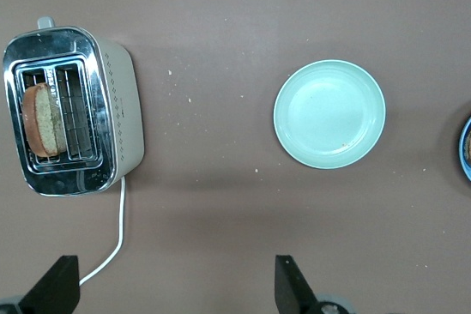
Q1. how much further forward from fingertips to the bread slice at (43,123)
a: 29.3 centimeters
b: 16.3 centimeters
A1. a

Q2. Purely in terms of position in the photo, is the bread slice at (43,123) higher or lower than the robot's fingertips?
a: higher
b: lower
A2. a

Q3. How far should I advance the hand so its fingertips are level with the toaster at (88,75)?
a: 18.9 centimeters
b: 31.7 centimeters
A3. b

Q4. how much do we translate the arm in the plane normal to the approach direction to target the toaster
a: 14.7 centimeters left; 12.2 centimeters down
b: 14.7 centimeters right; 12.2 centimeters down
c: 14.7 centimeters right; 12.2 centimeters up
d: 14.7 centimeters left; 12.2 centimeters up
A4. d

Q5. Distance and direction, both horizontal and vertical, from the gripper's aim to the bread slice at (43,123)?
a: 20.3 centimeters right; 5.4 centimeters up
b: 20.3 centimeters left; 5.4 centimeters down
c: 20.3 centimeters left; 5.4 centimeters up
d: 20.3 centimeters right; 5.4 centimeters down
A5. c

